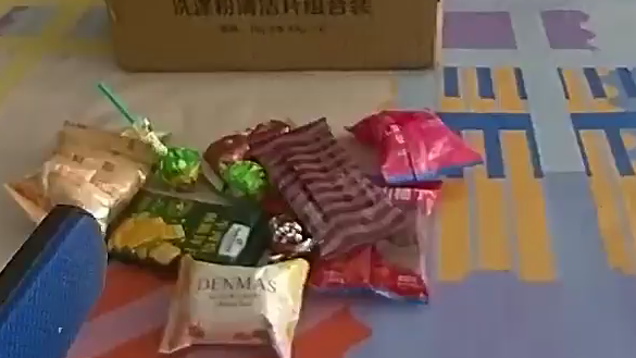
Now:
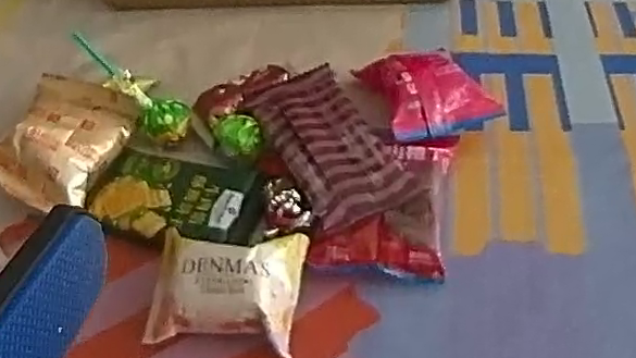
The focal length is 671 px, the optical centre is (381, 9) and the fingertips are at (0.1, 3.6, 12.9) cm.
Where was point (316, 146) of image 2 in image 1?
[315, 186]
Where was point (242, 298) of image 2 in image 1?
[252, 310]
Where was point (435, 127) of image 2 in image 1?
[420, 172]
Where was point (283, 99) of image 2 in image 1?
[285, 148]
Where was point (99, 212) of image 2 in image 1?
[119, 243]
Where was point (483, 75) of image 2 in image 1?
[463, 131]
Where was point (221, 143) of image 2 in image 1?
[229, 185]
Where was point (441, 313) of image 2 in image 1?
[428, 329]
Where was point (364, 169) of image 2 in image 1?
[358, 205]
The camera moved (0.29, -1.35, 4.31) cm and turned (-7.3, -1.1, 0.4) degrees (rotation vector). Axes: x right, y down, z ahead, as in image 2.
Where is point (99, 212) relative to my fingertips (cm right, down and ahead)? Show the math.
In image 1: (119, 243)
Lens distortion: too large to triangulate
Depth by eye ≈ 27.5 cm
Right of the camera ≈ -12.8 cm
Down from the camera ≈ 9.2 cm
Offset = (right, down, depth) - fingertips = (-12.8, 9.2, 27.5) - (0.1, 3.6, 12.9) = (-12.9, 5.6, 14.6) cm
Would closing now pinch that exact spot? no
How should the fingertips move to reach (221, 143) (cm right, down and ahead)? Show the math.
In image 1: (229, 185)
Lens distortion: too large to triangulate
Depth by eye ≈ 30.0 cm
Right of the camera ≈ -7.4 cm
Down from the camera ≈ 6.2 cm
Offset = (right, down, depth) - fingertips = (-7.4, 6.2, 30.0) - (0.1, 3.6, 12.9) = (-7.5, 2.6, 17.1) cm
Would closing now pinch that exact spot? no
